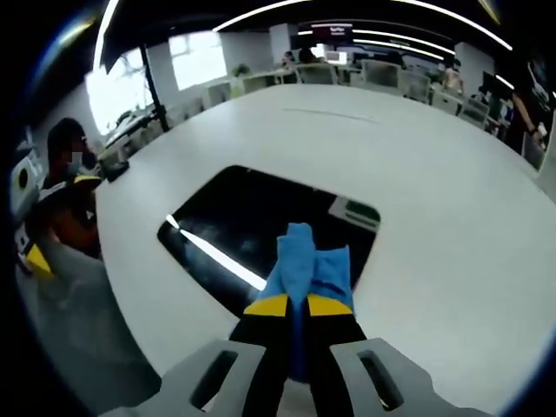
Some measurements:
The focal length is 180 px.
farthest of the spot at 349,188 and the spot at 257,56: the spot at 257,56
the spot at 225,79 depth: 12.6 ft
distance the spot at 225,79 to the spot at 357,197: 17.8 ft
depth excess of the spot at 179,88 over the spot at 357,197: 9.5 ft
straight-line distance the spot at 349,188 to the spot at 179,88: 16.2 ft
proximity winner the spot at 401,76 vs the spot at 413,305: the spot at 413,305
